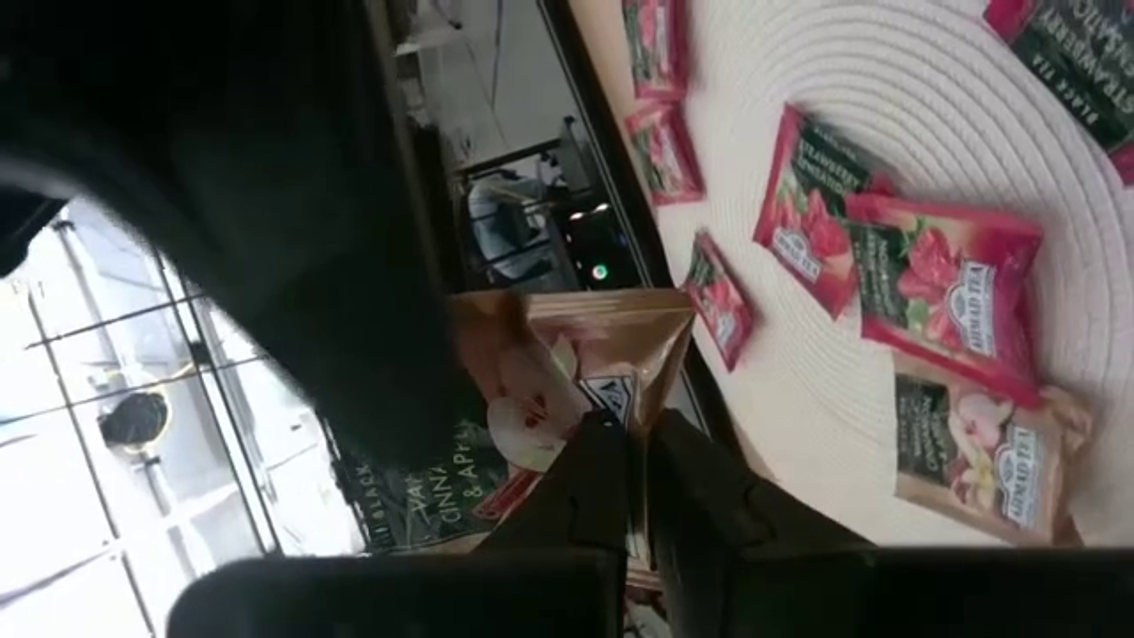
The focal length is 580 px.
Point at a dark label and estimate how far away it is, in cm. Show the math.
Location: (927, 449)
Opposite edges: (898, 431), (946, 428)
Span in the image = √((946 - 898)² + (431 - 428)²) = 48 px
True span ≈ 2.1 cm
Depth = focal length · true span / span in the image = 580 · 2.1 / 48 = 25.4 cm
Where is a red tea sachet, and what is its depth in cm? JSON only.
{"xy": [943, 256], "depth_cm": 19.3}
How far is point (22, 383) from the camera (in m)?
2.767
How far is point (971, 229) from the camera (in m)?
0.179
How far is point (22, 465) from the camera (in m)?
2.717
